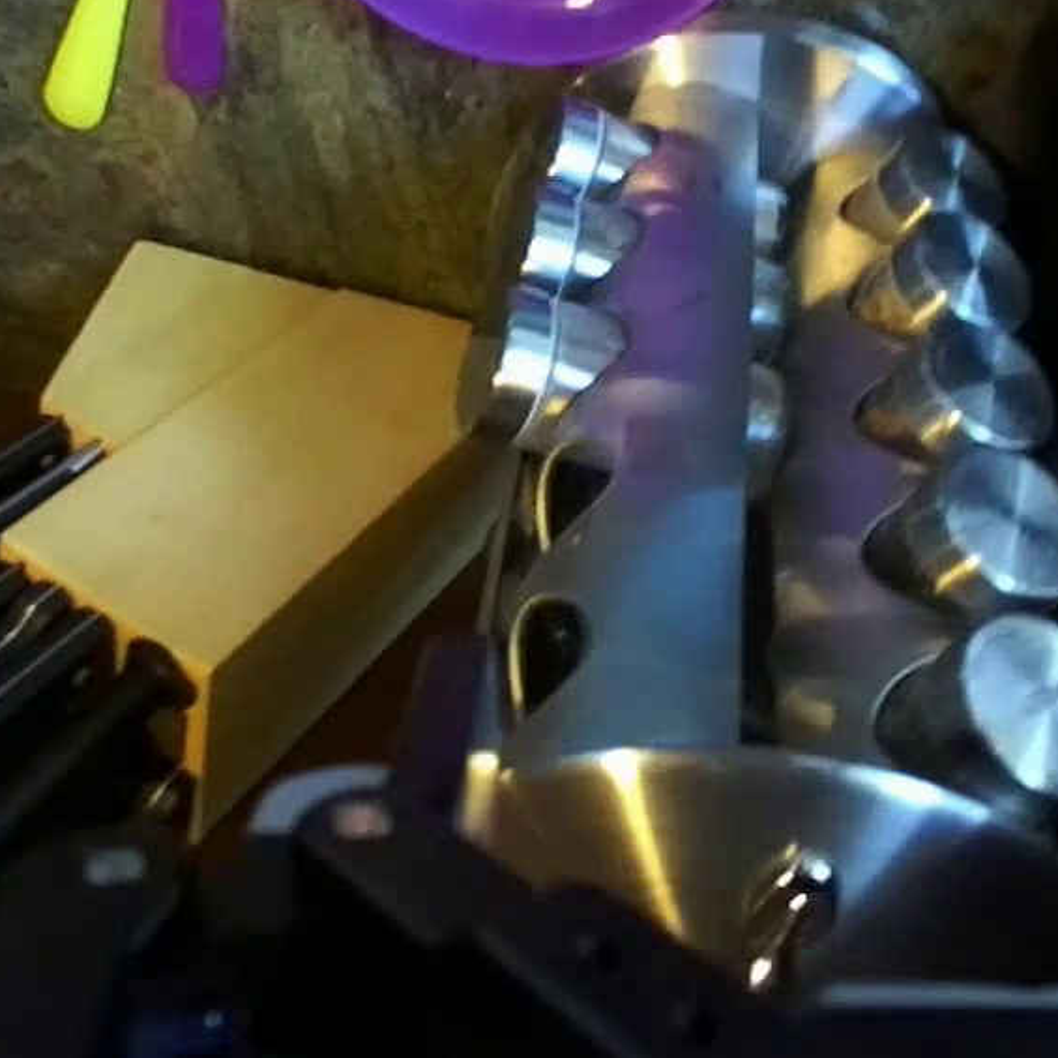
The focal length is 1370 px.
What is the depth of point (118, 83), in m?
0.564
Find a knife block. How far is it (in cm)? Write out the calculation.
Pixel: (257, 454)
Edges: (75, 337), (393, 639)
Size in the image = sqrt((393 - 75)^2 + (639 - 337)^2) = 439 px
Actual size: about 17.6 cm
Depth = focal length * actual size / size in the image = 1370 * 17.6 / 439 = 54.9 cm
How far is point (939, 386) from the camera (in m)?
0.375
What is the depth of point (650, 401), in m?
0.370
